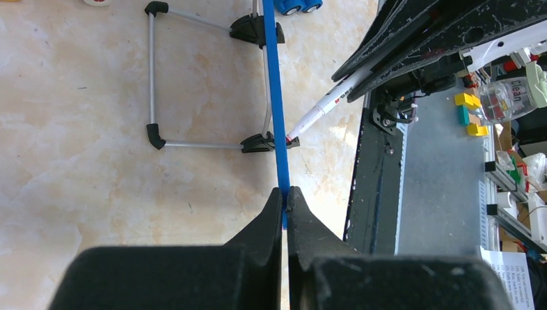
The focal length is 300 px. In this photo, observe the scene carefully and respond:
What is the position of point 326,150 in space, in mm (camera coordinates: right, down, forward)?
(80, -7, 446)

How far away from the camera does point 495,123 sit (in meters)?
0.837

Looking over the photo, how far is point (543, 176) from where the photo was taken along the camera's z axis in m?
1.313

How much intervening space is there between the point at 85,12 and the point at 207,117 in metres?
0.146

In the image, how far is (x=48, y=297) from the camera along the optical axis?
0.764 feet

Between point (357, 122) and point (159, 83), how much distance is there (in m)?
0.322

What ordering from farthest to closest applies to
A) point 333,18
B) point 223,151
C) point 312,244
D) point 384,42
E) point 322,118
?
point 333,18 → point 322,118 → point 223,151 → point 384,42 → point 312,244

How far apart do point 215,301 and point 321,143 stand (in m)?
0.421

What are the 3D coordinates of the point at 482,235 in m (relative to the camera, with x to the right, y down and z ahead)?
(0.518, 0.198, 0.715)

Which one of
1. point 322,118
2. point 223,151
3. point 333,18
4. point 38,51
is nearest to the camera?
point 38,51

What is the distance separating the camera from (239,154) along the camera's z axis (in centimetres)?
35.6

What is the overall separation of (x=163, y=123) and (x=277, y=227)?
0.250 m

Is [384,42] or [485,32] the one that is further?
[384,42]

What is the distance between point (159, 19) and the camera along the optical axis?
12.92 inches

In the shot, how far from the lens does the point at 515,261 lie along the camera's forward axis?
67.3 cm

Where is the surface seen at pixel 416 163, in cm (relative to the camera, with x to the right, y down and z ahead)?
(28.7, 1.7, 59.0)

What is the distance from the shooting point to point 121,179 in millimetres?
277

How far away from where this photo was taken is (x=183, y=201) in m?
0.307

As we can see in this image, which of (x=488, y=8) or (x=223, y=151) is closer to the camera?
(x=488, y=8)

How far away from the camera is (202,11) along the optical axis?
0.362 metres

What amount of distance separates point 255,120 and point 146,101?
0.128 meters

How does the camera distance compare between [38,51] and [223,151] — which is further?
[223,151]

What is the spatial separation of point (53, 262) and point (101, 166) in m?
0.083
